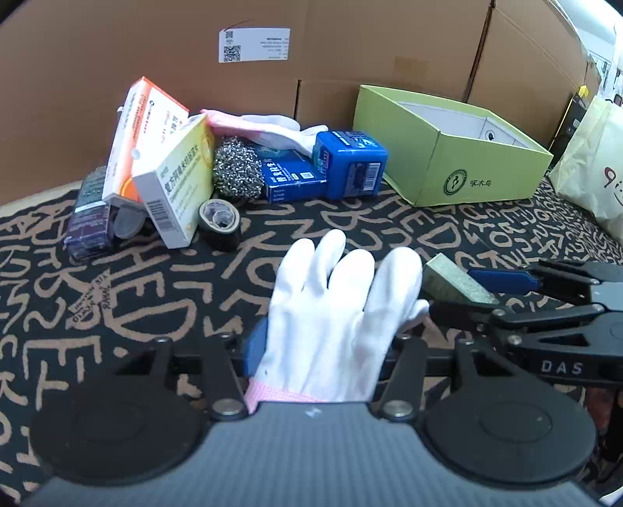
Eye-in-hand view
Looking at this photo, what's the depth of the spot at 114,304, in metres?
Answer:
0.156 metres
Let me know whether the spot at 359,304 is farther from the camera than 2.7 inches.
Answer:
yes
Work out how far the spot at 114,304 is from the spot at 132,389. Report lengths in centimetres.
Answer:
12.8 centimetres
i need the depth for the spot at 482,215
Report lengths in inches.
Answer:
12.0 inches
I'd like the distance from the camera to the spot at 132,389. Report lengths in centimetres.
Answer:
5.9 centimetres
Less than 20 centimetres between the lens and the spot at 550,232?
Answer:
no
